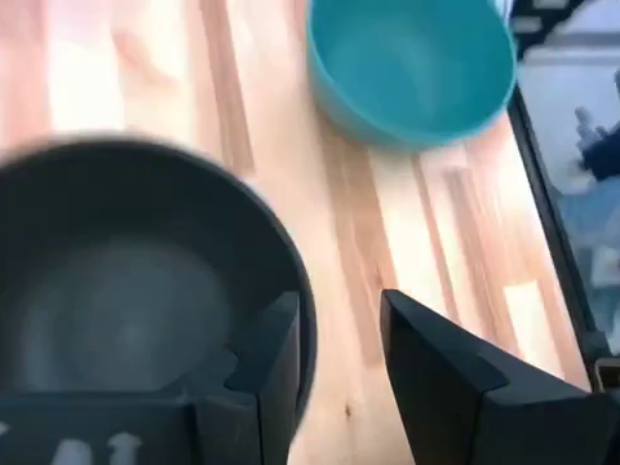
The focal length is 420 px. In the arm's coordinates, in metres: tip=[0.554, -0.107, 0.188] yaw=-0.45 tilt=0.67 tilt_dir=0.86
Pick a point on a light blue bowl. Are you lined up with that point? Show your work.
Light blue bowl: at (412, 62)
Where the gripper would land if lowered straight down: (262, 343)
Gap right in the image ≈ 0.111 m
Gap up in the image ≈ 0.218 m
Image right, in the arm's axes = (cos(yaw), sin(yaw)) = (cos(-0.45), sin(-0.45)) = (0.900, -0.435)
Image up, in the arm's axes = (-sin(yaw), cos(yaw)) = (0.435, 0.900)
Move = gap right × image right + gap up × image up = 0.111 × (0.900, -0.435) + 0.218 × (0.435, 0.900) = (0.195, 0.148) m
New position = tip + move = (0.554, -0.107) + (0.195, 0.148) = (0.749, 0.041) m
Length of the move = √(0.195² + 0.148²) = 0.245 m
Lined up (within 0.02 m)? 0.245 ≥ 0.02, so no
